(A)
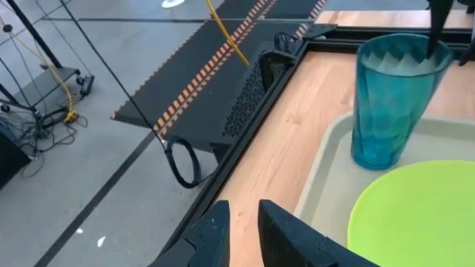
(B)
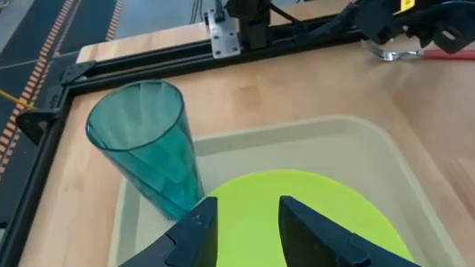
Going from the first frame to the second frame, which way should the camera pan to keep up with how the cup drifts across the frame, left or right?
Left

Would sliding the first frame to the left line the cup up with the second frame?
Yes

